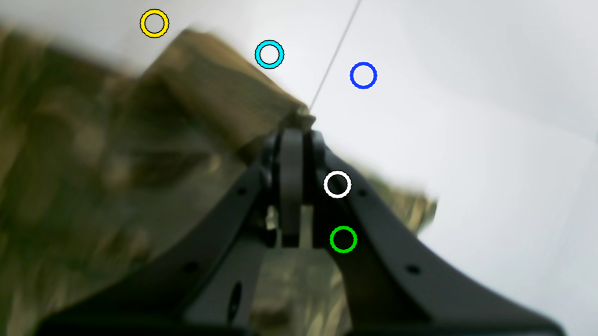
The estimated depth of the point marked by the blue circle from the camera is 21.3 cm.
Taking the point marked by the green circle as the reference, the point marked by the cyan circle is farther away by 11.0 cm.
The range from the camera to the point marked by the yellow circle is 16.7 cm.
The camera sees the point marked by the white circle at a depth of 8.4 cm.
